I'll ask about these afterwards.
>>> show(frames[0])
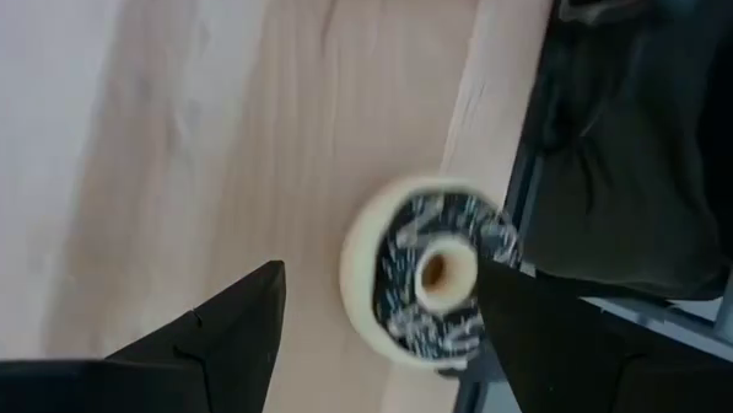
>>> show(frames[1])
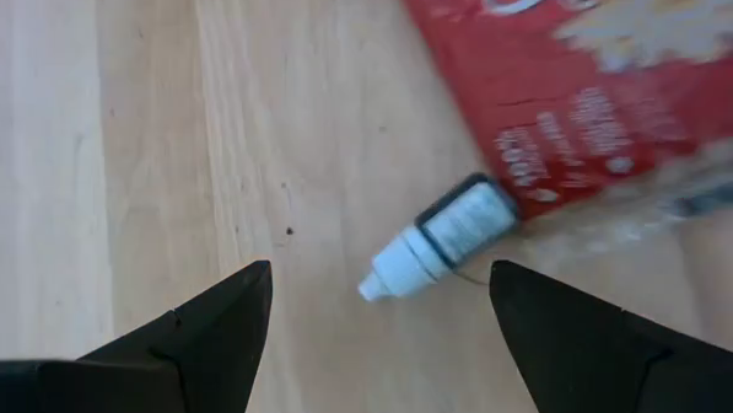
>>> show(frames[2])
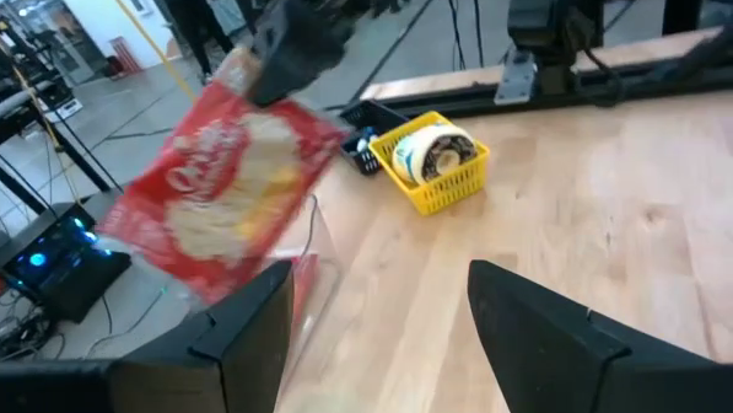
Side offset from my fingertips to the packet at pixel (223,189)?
Around 9.7 cm to the left.
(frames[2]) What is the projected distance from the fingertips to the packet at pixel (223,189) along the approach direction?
17.8 cm forward.
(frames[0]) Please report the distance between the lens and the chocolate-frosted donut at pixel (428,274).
I'd estimate 16.0 cm.
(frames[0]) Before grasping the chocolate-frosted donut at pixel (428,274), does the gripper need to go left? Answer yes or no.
no
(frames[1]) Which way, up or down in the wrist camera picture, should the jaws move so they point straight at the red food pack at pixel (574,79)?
It's up.
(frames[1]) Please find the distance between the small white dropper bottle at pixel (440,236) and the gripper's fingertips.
It's 1.9 cm.
